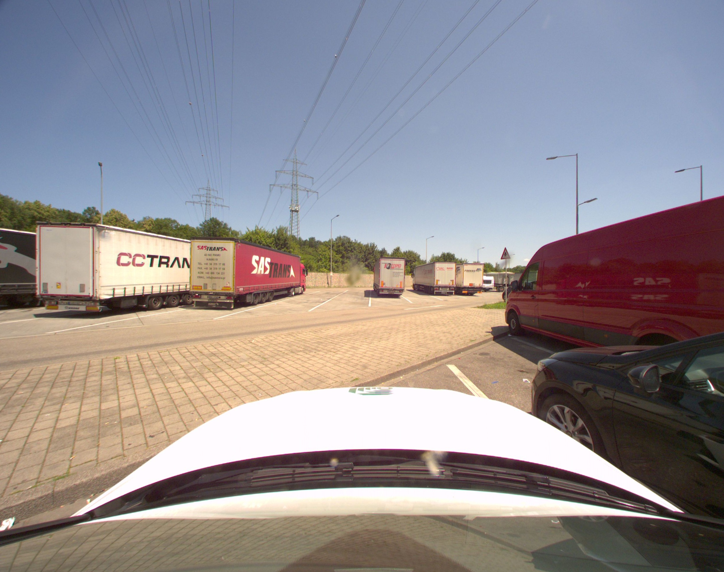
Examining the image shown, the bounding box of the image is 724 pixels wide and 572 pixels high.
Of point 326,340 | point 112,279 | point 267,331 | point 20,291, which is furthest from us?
point 20,291

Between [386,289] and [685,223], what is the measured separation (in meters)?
24.9

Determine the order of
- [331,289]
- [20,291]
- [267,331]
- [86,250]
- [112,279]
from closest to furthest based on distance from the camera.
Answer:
1. [267,331]
2. [86,250]
3. [112,279]
4. [20,291]
5. [331,289]

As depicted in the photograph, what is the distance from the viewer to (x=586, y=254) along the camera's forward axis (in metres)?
5.18

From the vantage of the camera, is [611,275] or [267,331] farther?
[267,331]

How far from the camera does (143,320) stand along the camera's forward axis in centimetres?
1160

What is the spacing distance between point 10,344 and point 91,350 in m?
3.32

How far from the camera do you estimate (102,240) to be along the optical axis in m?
11.7

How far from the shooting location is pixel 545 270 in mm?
6477

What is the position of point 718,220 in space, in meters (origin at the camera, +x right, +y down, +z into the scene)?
(4.03, -0.72, 3.10)

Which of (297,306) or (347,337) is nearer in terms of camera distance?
(347,337)

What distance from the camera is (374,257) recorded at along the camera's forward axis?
61.4 metres

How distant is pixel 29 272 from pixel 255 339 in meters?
16.7

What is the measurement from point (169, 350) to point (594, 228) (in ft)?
28.6

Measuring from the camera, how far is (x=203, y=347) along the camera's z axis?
5954 millimetres

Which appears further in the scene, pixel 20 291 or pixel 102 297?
pixel 20 291

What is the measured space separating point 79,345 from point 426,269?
33.8 meters

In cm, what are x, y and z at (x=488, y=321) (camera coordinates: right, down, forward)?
(458, 136, 1025)

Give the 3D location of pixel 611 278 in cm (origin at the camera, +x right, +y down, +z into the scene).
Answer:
(407, -10, 450)

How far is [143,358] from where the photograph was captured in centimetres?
510

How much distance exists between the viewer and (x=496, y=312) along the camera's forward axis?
41.7ft

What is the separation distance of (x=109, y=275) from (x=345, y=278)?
132 feet

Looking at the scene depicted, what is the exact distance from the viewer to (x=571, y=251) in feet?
18.4
